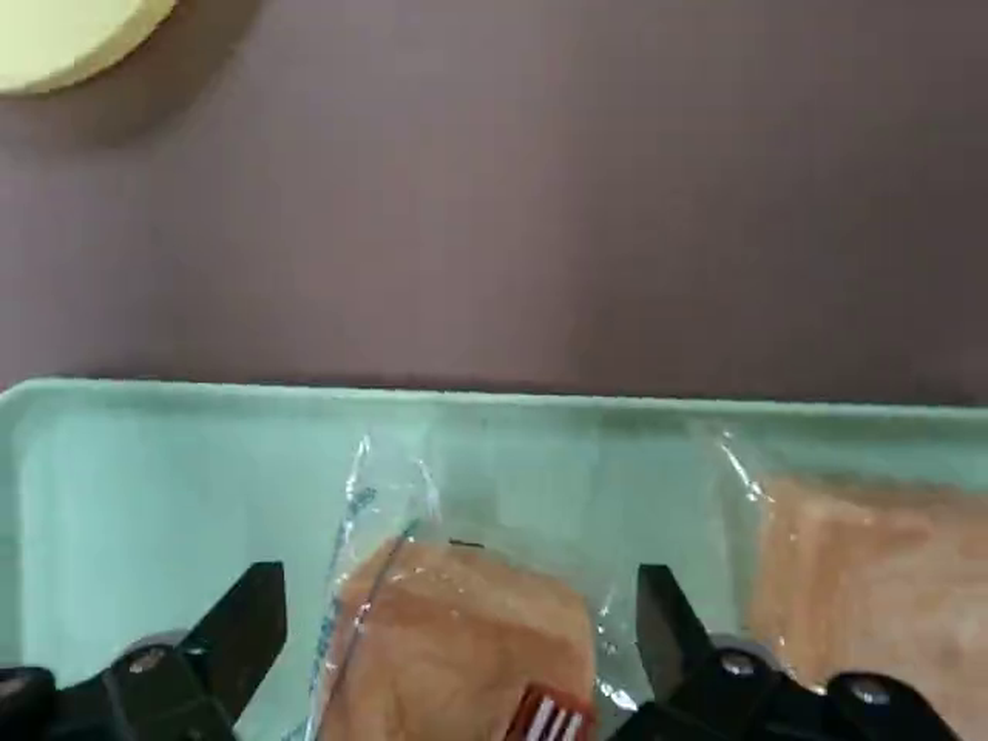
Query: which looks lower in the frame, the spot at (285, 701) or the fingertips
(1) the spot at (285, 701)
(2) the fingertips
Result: (1)
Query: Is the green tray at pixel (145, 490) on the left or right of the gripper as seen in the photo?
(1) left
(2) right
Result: (1)
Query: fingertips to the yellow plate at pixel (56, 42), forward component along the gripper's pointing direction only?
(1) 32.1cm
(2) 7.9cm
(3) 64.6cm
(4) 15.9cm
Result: (2)
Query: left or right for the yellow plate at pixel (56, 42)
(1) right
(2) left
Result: (2)
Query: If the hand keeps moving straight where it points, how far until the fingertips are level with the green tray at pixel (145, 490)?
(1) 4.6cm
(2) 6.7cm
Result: (2)
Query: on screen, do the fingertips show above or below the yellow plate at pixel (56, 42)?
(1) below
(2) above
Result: (1)
